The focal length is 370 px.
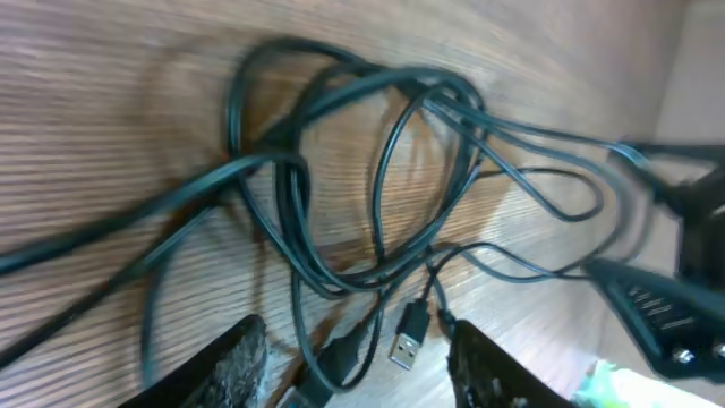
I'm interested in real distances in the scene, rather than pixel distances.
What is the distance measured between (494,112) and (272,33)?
0.509ft

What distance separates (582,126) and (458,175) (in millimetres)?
235

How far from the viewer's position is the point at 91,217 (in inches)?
3.44

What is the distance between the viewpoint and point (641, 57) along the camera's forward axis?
1.591ft

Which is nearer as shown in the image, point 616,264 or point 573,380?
point 616,264

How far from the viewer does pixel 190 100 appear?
0.321 ft

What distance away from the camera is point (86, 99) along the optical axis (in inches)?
3.23

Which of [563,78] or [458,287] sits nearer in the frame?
[458,287]

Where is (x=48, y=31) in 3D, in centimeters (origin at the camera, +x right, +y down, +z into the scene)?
(-6.5, -3.6, 7.5)

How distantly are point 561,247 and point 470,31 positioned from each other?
0.299 metres

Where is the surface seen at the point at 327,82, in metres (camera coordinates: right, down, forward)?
(-0.012, -0.043, 0.128)

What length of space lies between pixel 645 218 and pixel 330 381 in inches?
33.84

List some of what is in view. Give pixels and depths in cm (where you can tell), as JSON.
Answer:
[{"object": "silvery USB plug", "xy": [408, 339], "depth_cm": 18.6}, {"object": "cables", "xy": [341, 170]}]

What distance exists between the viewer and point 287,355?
0.469 ft

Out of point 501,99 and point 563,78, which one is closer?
point 501,99

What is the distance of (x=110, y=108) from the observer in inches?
3.37

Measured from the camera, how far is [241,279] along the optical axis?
12.1cm

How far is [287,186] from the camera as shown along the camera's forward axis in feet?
0.389
